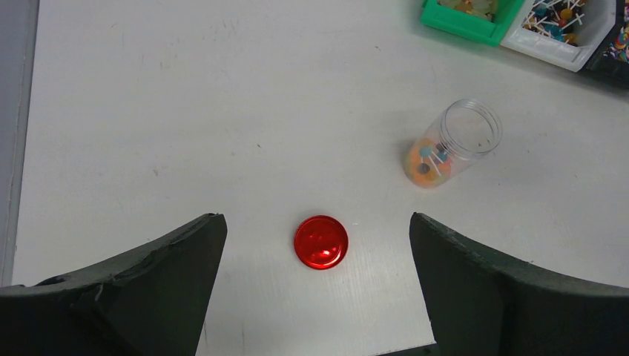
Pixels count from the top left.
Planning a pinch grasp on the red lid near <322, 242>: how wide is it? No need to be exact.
Approx. 6 centimeters.
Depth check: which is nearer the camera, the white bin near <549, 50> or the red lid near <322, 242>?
The red lid.
